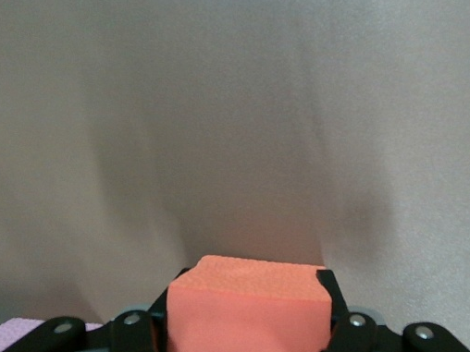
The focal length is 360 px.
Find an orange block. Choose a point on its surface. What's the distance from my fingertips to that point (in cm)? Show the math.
Where the fingertips would meet: pixel (257, 298), depth ≈ 16.4 cm
Orange block: pixel (249, 320), depth ≈ 11.8 cm
Ahead = object depth − fingertip depth = 11.8 − 16.4 = -4.6 cm
Right of the fingertips ≈ 0.0 cm
Down from the fingertips ≈ -1.0 cm
Total distance = √(ahead² + right² + down²) = √((-4.6)² + 0.0² + (-1.0)²) = 4.7 cm
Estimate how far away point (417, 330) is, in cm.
10.8
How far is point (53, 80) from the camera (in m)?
0.191
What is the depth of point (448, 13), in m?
0.155
